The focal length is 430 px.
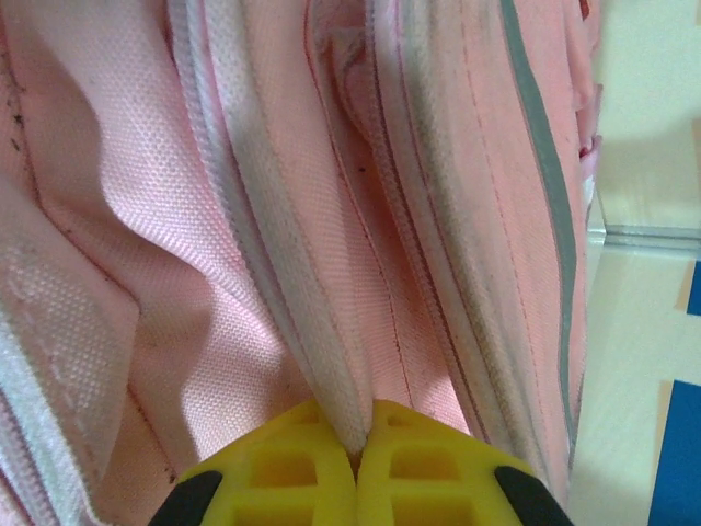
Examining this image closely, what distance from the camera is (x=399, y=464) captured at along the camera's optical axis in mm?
70

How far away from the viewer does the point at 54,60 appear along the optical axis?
0.07 metres

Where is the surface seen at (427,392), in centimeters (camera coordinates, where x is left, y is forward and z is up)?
(-1.8, 10.4, -3.1)

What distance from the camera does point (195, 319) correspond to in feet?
0.29

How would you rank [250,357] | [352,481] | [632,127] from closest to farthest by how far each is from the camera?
[352,481], [250,357], [632,127]

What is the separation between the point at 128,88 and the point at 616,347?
2.664 ft

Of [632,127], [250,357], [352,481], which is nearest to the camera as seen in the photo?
[352,481]

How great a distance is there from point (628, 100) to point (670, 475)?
1.692ft

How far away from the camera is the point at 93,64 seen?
7.1 cm

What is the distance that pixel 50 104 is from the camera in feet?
0.25

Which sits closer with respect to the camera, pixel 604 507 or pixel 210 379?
pixel 210 379

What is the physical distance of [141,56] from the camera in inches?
2.70

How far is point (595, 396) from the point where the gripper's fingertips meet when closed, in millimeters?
736

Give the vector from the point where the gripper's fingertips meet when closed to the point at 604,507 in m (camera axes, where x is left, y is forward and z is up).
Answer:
(-0.364, 0.522, -0.320)

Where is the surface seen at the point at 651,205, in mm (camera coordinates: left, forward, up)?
(-492, 699, 93)

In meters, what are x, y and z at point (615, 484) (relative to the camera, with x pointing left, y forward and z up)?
(-0.386, 0.623, -0.325)

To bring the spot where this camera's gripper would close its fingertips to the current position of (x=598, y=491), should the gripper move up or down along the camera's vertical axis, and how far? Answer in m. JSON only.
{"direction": "down", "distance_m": 0.303}

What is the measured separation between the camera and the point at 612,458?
2.093ft

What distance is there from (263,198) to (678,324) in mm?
820

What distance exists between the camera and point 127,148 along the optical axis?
73 millimetres

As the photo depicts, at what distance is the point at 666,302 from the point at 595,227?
166 mm

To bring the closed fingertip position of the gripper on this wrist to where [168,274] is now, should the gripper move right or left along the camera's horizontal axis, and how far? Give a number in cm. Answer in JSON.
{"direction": "left", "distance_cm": 3.8}

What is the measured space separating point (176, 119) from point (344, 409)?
5.6cm

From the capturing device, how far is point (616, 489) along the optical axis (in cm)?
61.9

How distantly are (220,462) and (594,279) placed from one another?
0.84m

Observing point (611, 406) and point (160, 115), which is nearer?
point (160, 115)
